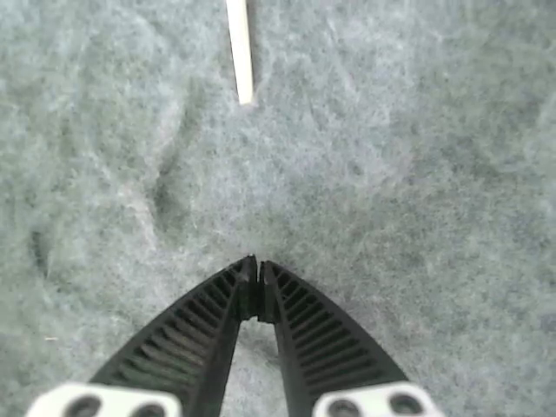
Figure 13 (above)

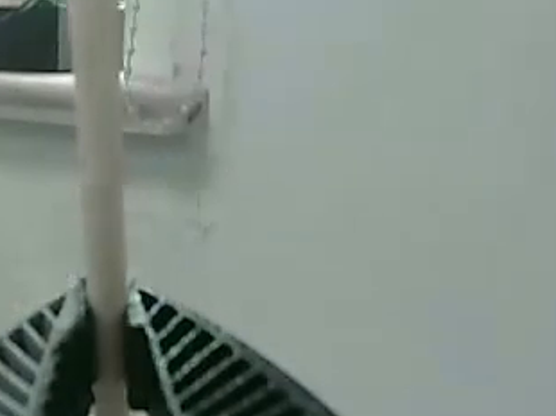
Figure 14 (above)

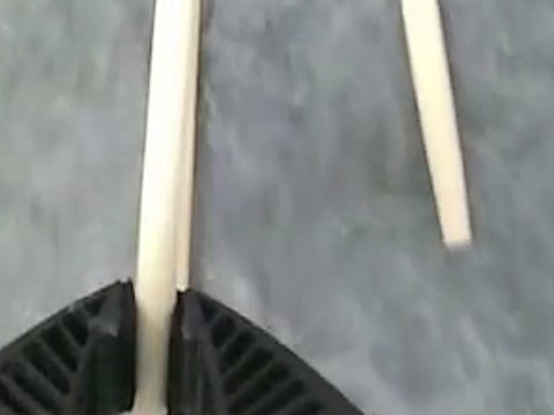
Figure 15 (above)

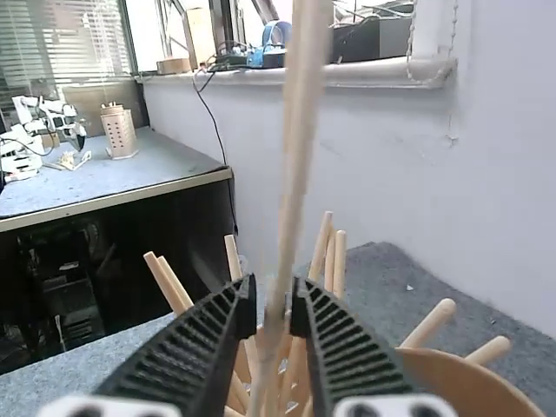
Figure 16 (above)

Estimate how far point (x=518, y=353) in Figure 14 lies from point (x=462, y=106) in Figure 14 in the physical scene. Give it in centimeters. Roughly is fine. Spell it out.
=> fourteen centimetres
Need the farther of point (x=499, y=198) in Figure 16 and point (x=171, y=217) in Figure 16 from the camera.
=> point (x=171, y=217) in Figure 16
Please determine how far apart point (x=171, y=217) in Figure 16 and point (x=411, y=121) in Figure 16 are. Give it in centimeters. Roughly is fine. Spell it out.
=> one hundred ten centimetres
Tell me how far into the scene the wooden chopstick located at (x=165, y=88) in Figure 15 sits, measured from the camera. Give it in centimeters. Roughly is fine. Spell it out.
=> fifteen centimetres
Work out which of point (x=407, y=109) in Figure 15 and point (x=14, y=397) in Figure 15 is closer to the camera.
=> point (x=14, y=397) in Figure 15
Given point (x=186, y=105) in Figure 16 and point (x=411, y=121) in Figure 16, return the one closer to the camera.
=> point (x=411, y=121) in Figure 16
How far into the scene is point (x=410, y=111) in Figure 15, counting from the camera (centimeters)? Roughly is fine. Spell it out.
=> fifteen centimetres
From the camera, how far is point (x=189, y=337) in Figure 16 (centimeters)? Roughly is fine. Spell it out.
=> nine centimetres
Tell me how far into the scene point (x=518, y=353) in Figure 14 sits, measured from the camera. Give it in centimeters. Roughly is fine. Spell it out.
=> forty-seven centimetres
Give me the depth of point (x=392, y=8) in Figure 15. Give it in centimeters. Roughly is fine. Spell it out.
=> fifteen centimetres
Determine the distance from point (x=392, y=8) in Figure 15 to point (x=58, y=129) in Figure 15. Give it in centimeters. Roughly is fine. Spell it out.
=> six centimetres
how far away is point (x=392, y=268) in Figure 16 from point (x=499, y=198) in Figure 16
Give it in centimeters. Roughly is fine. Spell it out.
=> eighteen centimetres
